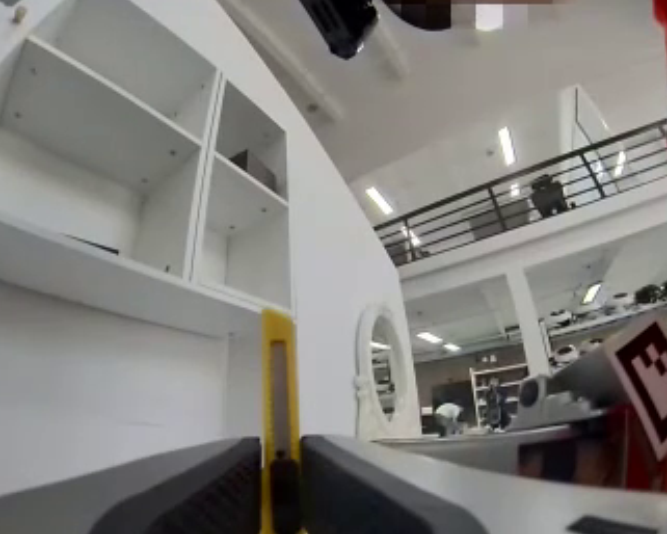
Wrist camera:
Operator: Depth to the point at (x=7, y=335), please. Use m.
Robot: 0.319 meters.
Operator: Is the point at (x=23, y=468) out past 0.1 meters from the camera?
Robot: Yes.
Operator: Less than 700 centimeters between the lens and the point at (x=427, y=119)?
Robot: Yes.
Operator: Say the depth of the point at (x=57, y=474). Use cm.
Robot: 31.8 centimeters.
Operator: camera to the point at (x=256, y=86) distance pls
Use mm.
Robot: 1357 millimeters.
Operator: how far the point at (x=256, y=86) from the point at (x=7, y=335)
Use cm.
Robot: 143.1 centimeters.
